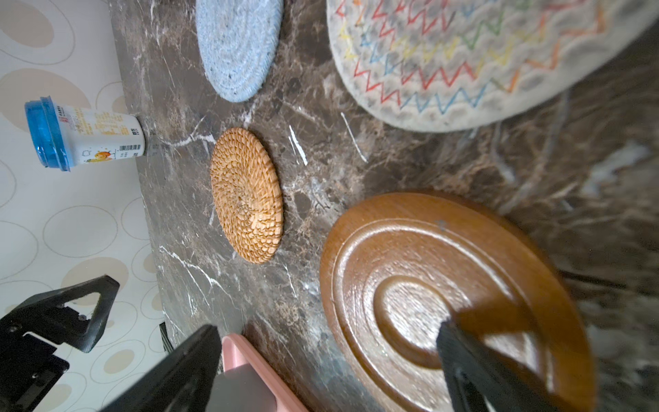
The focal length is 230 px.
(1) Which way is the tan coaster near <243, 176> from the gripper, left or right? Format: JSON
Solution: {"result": "left"}
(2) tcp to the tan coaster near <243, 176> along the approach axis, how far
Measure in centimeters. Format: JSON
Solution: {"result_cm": 11.1}
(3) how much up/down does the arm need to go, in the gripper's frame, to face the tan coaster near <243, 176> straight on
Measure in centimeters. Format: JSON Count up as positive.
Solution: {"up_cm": 2.4}
